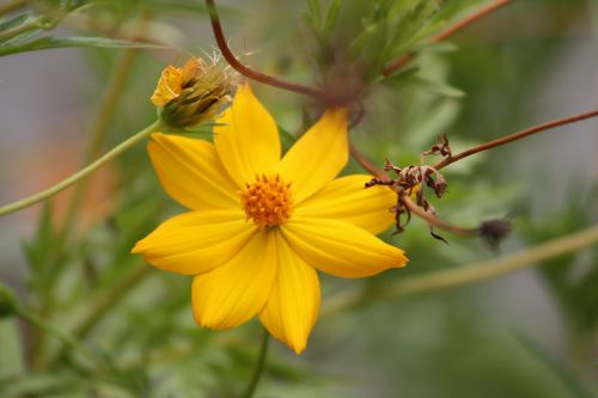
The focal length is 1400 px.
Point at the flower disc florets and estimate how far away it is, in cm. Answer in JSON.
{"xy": [267, 201], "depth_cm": 27.7}
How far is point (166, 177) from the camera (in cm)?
26.8
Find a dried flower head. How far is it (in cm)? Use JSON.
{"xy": [194, 92], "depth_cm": 26.8}
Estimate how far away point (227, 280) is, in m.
0.27
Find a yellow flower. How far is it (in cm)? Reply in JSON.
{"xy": [267, 219], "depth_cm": 27.8}
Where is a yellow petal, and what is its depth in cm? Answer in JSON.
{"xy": [340, 248], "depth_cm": 26.6}
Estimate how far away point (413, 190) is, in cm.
26.8
